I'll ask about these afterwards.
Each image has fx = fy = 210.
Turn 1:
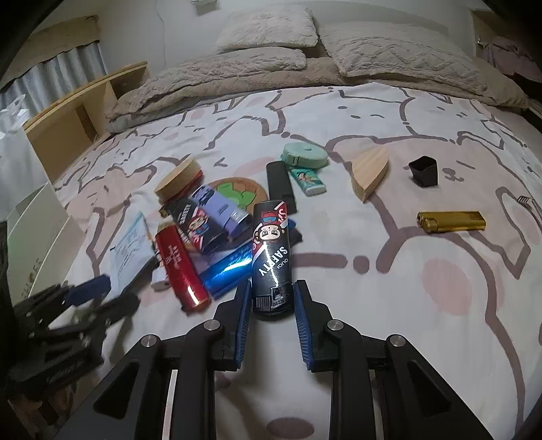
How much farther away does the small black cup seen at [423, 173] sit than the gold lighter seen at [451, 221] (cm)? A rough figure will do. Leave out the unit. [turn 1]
3
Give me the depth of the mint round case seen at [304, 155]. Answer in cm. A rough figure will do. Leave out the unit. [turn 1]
20
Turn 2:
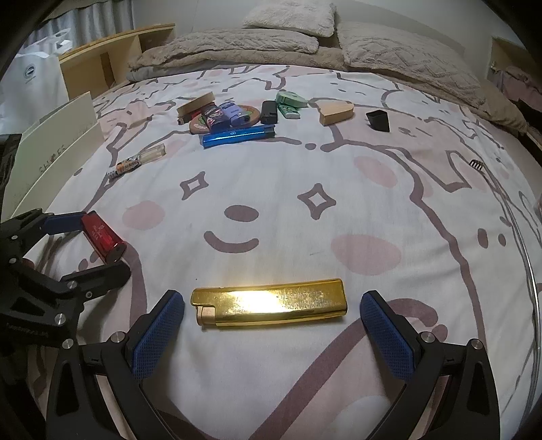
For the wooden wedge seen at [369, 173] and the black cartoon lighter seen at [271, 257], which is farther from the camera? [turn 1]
wooden wedge
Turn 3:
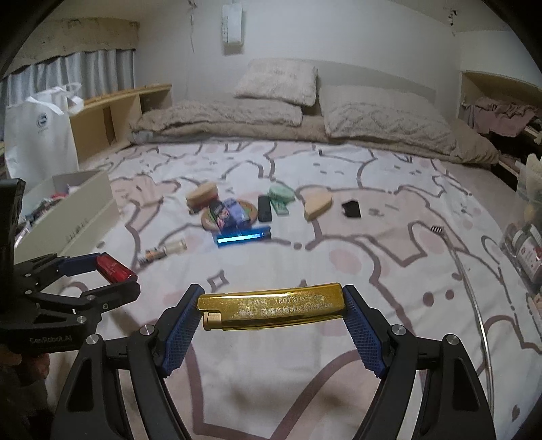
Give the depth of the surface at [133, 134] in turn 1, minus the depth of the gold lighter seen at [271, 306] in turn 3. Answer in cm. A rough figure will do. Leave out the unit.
41
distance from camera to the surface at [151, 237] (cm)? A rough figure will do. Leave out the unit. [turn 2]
13
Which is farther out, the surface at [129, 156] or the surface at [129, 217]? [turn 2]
surface at [129, 156]
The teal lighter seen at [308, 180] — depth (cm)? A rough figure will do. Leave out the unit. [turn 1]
19
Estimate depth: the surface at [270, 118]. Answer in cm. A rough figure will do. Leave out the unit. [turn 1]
33
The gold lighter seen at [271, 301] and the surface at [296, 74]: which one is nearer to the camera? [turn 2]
gold lighter seen at [271, 301]
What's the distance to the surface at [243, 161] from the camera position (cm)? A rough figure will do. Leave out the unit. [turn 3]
56
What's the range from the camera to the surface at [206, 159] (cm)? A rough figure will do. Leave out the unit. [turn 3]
60
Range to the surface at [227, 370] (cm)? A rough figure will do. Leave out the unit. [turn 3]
15
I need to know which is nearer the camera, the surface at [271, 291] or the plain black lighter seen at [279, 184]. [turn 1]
surface at [271, 291]
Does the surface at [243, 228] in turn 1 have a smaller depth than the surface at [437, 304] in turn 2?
no
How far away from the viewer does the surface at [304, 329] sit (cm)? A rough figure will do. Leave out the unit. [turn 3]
19
